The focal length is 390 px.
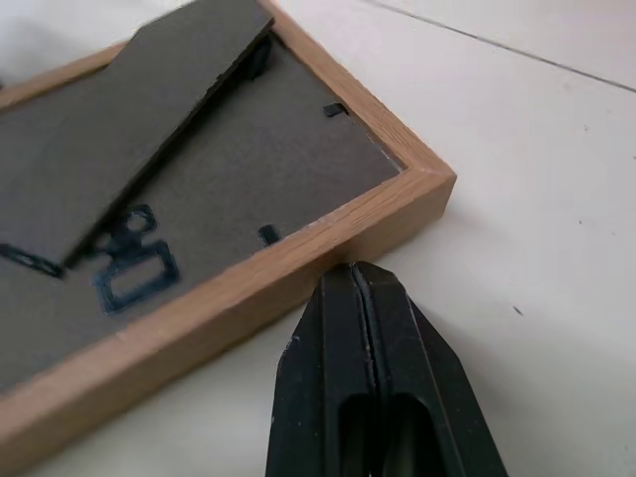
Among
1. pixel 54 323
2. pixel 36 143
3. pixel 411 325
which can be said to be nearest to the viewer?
pixel 411 325

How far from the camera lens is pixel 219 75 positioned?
0.408 feet

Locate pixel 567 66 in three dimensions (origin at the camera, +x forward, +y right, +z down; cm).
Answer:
(15.4, 10.1, -6.8)

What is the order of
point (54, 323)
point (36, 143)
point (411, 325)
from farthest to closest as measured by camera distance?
1. point (36, 143)
2. point (54, 323)
3. point (411, 325)

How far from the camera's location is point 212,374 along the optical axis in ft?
0.33

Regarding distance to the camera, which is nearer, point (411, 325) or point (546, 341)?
point (411, 325)

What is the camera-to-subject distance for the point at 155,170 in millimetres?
116

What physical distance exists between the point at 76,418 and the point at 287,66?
0.12 meters

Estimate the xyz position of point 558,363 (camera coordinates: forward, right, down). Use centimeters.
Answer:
(9.4, 6.0, 3.0)

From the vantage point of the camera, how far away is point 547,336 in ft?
0.32

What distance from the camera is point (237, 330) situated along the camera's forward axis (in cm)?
9.6

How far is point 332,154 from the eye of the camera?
10.9cm

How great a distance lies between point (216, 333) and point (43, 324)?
0.136 feet

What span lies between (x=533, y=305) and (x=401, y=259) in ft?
0.12

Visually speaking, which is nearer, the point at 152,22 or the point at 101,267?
the point at 101,267

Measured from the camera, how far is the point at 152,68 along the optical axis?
0.13 m

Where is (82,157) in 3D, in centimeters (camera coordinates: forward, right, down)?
(11.6, -6.9, -2.4)

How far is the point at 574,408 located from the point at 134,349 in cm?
9.9

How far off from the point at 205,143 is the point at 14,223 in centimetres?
5.7

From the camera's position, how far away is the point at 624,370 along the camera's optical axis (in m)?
0.09

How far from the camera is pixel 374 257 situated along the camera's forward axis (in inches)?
4.38

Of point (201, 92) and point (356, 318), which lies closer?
point (356, 318)

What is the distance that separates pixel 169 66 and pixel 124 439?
0.11 meters
